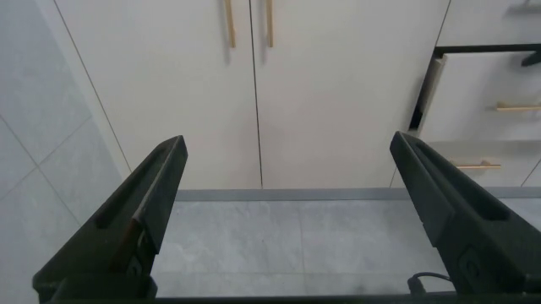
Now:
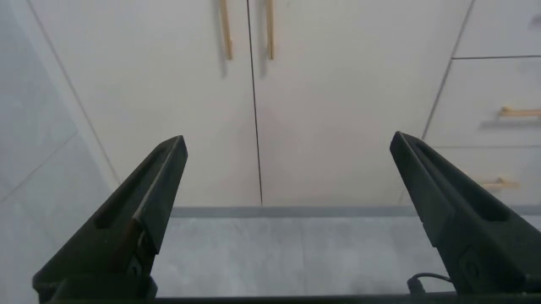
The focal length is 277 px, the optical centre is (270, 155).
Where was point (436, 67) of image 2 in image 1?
[422, 54]
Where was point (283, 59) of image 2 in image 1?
[281, 47]
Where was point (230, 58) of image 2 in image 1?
[233, 46]
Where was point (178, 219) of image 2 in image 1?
[182, 202]
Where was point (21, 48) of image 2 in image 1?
[43, 37]
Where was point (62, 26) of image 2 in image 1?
[79, 17]
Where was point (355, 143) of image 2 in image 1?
[348, 128]
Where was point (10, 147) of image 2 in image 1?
[34, 126]
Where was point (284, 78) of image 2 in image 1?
[282, 66]
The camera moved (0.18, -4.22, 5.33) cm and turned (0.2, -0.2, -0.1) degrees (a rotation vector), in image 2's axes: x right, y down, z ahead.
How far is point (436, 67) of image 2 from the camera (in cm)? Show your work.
In image 1: (422, 54)
Lens distortion: small
Corrected for the turn = (422, 54) rotated by (-0.2, 0.2, 0.1) degrees = (423, 55)
Shift in x = 423 - 436 = -13 px
Pixels from centre = 423 - 270 = 153 px
Depth = (focal length × move right - pixels from centre × move ahead) / shift = (277 × 0.18 - 153 × 5.33) / (-13) = (49.86 - 815.49) / (-13) = -765.63 / (-13) = 58.9 cm
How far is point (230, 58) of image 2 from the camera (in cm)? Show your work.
In image 1: (233, 46)
Lens distortion: small
Corrected for the turn = (233, 46) rotated by (-0.2, 0.2, 0.1) degrees = (234, 47)
Shift in y = 47 - 58 = -11 px
Pixels from centre = 47 - 155 = -108 px
Depth = (focal length × move down - pixels from centre × move ahead) / shift = (277 × (-4.22) - (-108) × 5.33) / (-11) = (-1168.94 - (-575.64)) / (-11) = -593.3 / (-11) = 53.9 cm
